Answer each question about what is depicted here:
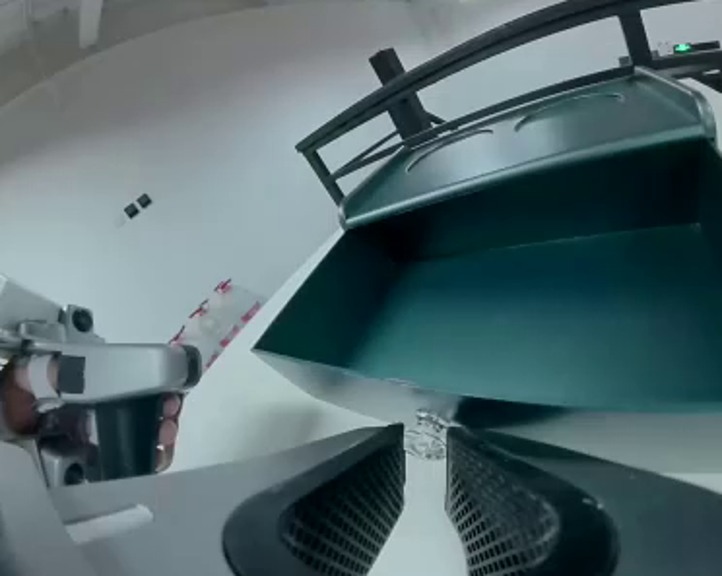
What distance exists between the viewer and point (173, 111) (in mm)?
1387

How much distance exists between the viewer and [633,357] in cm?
9.5

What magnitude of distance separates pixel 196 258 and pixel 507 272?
1698 mm

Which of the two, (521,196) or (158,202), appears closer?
(521,196)

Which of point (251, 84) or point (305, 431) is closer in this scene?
point (305, 431)

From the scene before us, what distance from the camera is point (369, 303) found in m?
0.230

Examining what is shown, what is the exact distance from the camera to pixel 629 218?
5.02 inches

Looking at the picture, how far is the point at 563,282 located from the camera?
0.482 ft

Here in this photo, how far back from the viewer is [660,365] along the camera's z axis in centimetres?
8.4

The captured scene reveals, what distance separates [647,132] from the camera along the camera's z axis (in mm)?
77

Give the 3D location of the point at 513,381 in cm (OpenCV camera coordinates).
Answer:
(7.5, 4.8, 13.0)

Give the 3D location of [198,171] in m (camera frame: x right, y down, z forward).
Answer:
(-0.898, -0.622, 1.497)

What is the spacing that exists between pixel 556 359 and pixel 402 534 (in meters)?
0.128

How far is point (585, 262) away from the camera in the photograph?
0.145 metres

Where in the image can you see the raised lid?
[538,156]

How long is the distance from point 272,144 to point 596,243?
1.897 meters

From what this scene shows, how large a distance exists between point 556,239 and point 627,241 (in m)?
0.048

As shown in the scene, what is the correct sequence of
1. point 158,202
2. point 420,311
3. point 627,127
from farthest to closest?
1. point 158,202
2. point 420,311
3. point 627,127
